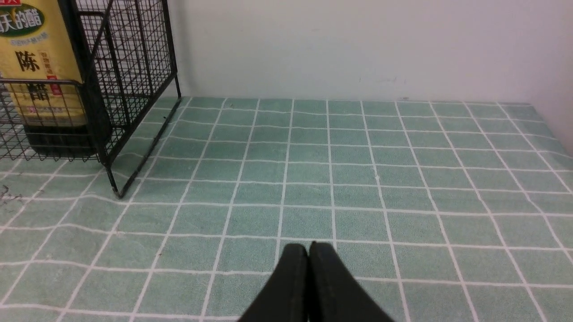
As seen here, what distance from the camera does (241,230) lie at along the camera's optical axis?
36.3cm

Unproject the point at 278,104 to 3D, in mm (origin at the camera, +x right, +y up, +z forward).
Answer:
(-23, 90, 576)

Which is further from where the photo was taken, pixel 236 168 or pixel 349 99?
pixel 349 99

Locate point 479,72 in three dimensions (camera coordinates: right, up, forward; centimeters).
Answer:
(25.2, 13.1, 55.7)

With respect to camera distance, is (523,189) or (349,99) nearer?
(523,189)

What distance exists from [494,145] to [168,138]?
0.389 metres

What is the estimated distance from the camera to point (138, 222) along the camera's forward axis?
14.62 inches

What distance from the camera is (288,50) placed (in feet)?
1.818

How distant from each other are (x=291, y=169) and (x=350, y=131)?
113 mm

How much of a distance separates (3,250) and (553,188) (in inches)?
20.09

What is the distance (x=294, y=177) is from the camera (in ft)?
1.410

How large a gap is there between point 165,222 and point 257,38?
0.293 m

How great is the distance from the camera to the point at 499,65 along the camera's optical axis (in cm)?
55.0

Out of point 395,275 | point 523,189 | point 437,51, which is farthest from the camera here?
point 437,51

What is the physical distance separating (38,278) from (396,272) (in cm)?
27.9

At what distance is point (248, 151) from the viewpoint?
1.549 feet

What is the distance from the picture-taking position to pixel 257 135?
1.656 ft

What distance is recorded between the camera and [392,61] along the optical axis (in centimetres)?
55.5

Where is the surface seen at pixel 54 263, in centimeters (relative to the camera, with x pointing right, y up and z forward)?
(-19.4, -7.7, 33.0)

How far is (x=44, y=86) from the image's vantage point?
35.0 centimetres

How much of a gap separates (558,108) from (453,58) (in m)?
0.175

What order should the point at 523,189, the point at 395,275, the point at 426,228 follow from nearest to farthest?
the point at 395,275, the point at 426,228, the point at 523,189

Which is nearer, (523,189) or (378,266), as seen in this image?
(378,266)
